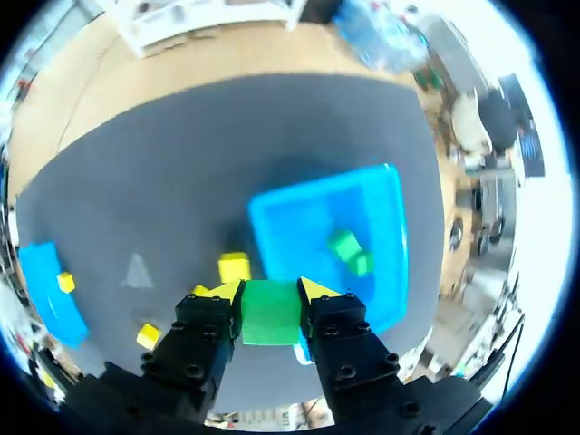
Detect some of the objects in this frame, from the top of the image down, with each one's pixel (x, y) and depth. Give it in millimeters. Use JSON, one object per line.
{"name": "blue tray", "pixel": [293, 226], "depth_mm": 240}
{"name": "yellow cube", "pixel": [234, 265], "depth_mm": 209}
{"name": "yellow cube", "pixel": [149, 335], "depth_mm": 204}

